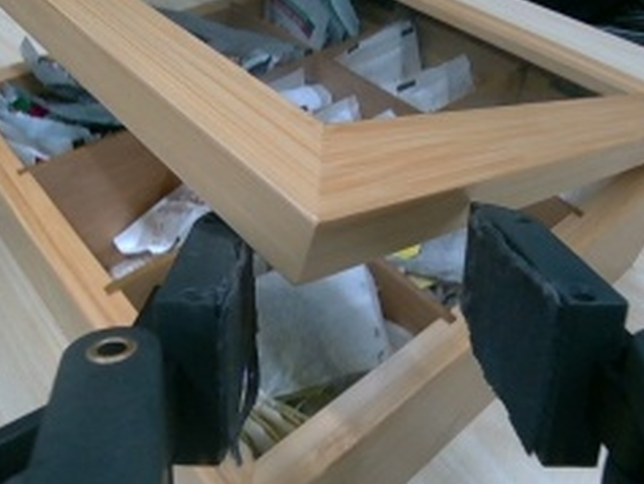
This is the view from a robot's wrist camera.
| depth to the spot at pixel 384,186 | 8.9 cm |
| farther of the spot at pixel 137,295 and the spot at pixel 528,463 | the spot at pixel 528,463 |
| the spot at pixel 294,53 depth value | 27.1 cm |
| depth at the spot at pixel 273,237 | 8.3 cm |
| camera depth of the spot at pixel 175,403 | 7.1 cm |
| the spot at pixel 438,436 distance from viewpoint | 20.3 cm |
